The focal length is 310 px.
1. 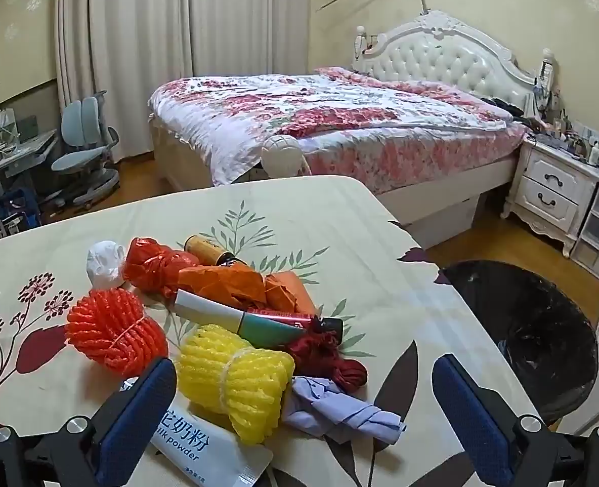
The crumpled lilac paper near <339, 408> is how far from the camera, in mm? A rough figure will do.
Maybe 153 mm.
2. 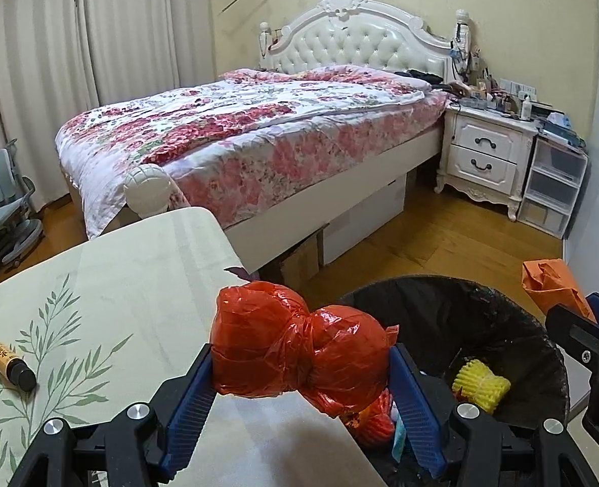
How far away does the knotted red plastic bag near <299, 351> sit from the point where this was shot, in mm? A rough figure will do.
104 mm, roughly.
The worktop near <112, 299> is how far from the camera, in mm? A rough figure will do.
Looks like 235 mm.
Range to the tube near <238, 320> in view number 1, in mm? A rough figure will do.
192 mm.
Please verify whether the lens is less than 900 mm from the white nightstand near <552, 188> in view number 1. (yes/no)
No
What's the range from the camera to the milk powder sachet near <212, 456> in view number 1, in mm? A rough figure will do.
I'd say 134 mm.
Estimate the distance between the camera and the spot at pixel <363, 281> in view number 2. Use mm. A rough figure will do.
About 1165 mm.
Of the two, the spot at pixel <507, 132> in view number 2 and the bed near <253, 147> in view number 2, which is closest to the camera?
It looks like the bed near <253, 147> in view number 2 is nearer.
